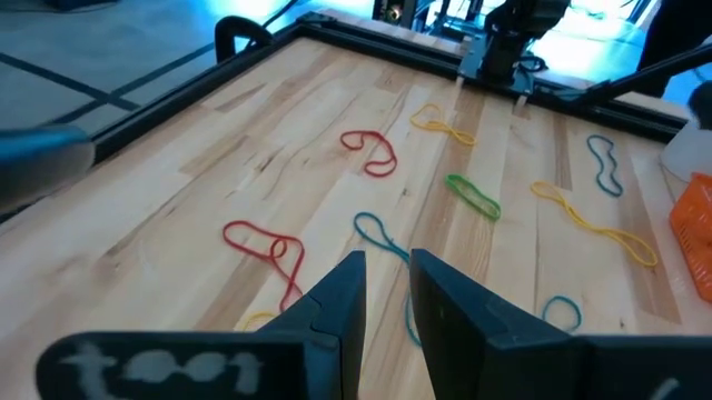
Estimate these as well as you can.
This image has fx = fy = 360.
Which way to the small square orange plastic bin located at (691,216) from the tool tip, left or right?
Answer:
right
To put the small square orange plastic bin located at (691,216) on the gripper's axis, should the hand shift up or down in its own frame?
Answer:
down
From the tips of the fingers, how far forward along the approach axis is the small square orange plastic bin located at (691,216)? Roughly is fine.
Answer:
10 inches
